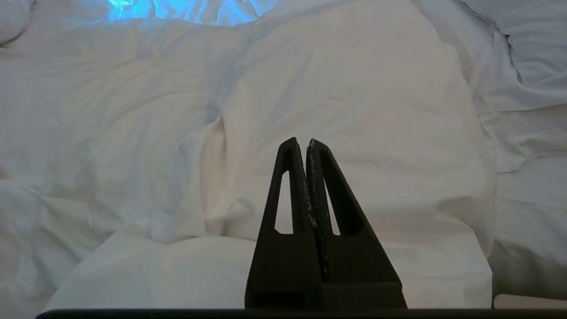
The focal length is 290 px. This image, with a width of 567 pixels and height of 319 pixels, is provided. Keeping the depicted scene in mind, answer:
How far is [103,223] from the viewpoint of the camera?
34.0 cm

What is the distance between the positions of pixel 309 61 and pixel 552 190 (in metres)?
0.359

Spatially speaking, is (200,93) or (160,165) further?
(200,93)

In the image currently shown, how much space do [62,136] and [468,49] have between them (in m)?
0.646

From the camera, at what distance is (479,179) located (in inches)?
12.08

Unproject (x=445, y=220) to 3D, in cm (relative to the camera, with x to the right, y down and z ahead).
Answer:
(16.2, 6.0, 28.5)

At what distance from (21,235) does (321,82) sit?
1.387 ft

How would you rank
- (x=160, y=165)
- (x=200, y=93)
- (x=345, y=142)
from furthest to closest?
(x=200, y=93), (x=160, y=165), (x=345, y=142)

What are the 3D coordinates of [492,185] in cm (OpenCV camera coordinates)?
(23.5, 2.8, 31.9)

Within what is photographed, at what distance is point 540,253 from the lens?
0.351 metres

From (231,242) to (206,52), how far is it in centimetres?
41.1

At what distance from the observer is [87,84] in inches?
18.26

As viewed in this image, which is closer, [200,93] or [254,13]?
[200,93]

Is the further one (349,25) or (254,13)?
(254,13)

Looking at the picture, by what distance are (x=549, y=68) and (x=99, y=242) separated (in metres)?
0.618

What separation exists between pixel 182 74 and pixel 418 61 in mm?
367

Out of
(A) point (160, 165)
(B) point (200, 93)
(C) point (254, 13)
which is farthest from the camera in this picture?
(C) point (254, 13)

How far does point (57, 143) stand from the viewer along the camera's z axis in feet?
1.313

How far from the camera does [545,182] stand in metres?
0.373

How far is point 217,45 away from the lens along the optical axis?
0.572 m

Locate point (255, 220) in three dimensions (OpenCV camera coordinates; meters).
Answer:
(-0.028, 0.058, 0.277)

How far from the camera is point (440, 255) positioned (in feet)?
0.911

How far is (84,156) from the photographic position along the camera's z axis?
38.1 cm
